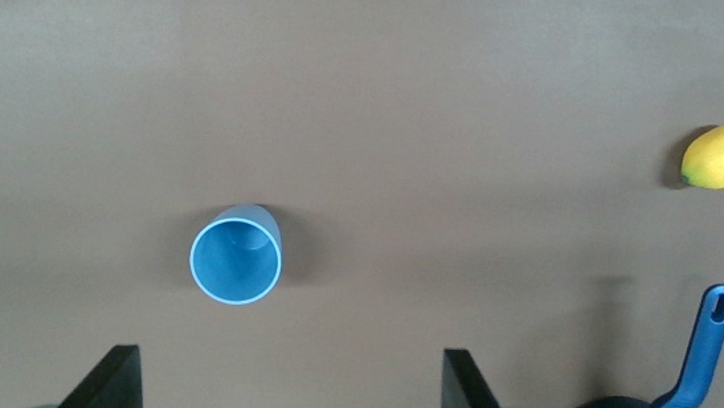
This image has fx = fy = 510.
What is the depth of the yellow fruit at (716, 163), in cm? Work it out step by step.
True span: about 6.2 cm
Edge pixels: (716, 127), (716, 188)
Span in pixels = 188 - 127 = 61 px
Depth = focal length * true span / span in pixels = 510 * 6.2 / 61 = 51.8 cm
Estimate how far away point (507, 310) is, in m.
0.575
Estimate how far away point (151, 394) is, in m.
0.583
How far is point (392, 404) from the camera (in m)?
0.594
